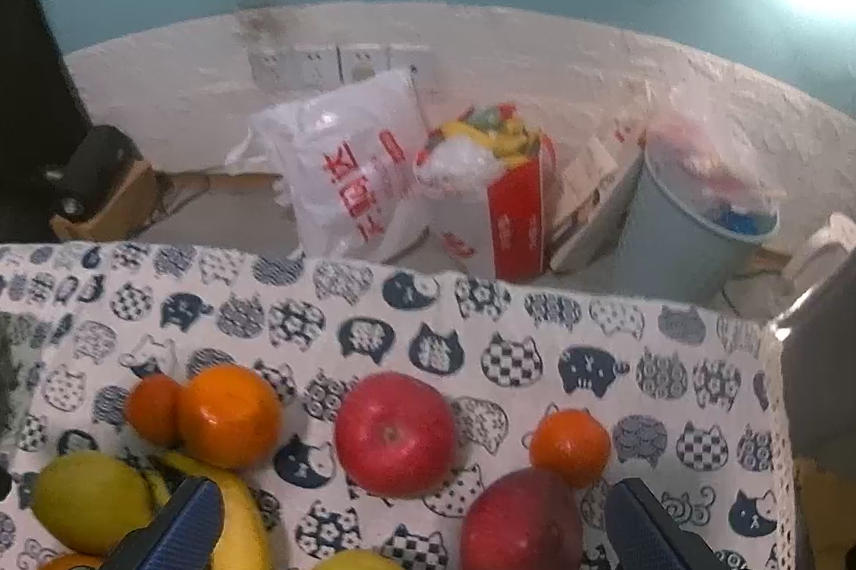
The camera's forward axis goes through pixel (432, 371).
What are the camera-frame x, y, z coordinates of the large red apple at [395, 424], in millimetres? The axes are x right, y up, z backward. (-10, -37, -236)
